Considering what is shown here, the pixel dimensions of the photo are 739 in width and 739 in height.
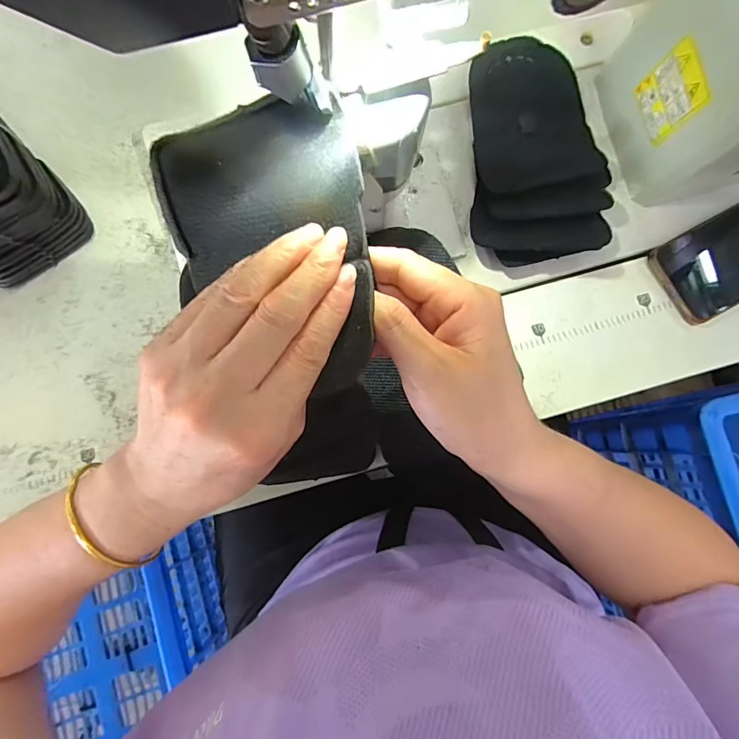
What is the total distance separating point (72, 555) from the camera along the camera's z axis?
21.7 centimetres

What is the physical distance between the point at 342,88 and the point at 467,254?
0.208 m

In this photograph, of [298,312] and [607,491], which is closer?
[298,312]

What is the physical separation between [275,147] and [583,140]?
297 millimetres

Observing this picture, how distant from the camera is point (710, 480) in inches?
16.94

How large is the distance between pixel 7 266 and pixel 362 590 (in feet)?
1.268

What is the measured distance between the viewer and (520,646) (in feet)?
0.649

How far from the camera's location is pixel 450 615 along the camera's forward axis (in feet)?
0.718

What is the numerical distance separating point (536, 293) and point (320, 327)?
0.893ft

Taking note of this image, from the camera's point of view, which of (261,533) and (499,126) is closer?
(499,126)

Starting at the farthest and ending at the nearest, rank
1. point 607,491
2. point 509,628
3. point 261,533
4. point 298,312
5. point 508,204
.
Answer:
point 261,533
point 508,204
point 607,491
point 509,628
point 298,312

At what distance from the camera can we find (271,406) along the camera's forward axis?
0.562ft

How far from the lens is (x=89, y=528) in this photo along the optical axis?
0.210 m

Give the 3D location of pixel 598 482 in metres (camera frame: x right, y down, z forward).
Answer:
(0.120, 0.059, 0.233)

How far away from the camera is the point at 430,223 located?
380 mm

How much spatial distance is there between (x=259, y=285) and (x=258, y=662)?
180 millimetres

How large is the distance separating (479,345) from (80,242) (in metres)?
0.375

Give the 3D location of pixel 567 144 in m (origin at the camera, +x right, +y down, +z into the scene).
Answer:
(0.168, -0.190, 0.376)

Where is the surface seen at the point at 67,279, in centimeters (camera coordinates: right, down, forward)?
(-26.9, -8.0, 39.4)

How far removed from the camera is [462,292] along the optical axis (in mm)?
199

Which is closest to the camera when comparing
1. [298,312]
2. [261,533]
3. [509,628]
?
[298,312]

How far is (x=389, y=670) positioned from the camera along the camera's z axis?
205 millimetres

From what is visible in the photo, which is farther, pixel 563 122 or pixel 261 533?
pixel 261 533
